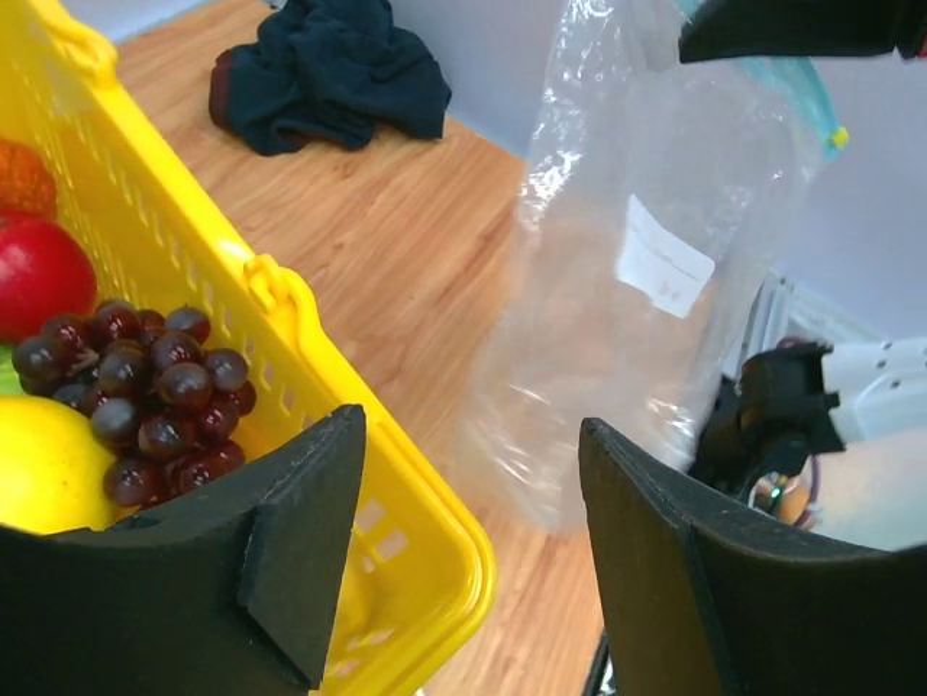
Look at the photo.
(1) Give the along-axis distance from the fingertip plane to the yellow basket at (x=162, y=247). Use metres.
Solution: approx. 0.134m
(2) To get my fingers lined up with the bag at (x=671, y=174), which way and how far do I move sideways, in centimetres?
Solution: right 9.7cm
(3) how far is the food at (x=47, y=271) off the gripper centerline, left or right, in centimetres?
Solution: left 25.5cm
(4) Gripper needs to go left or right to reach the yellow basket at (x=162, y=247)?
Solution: left
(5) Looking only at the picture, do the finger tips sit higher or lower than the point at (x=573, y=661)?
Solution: higher
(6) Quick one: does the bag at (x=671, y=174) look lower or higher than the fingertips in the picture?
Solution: higher
